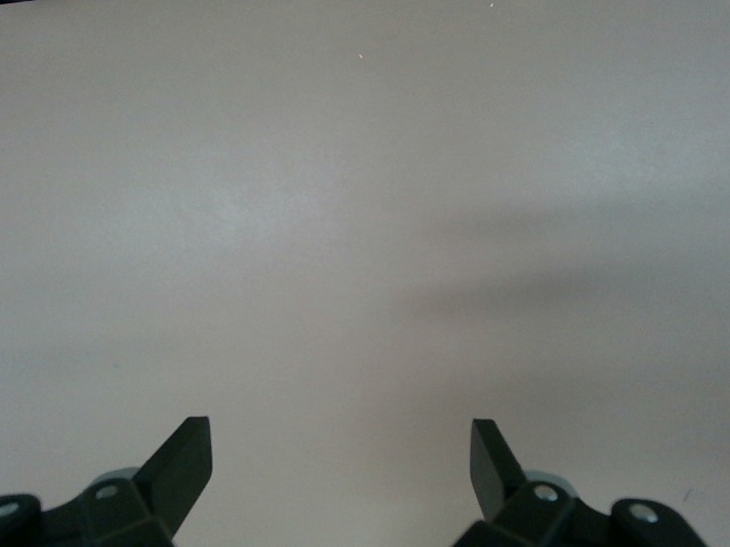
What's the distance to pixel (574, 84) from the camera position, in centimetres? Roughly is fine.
49

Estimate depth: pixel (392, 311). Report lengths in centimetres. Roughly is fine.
54

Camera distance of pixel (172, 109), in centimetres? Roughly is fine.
52

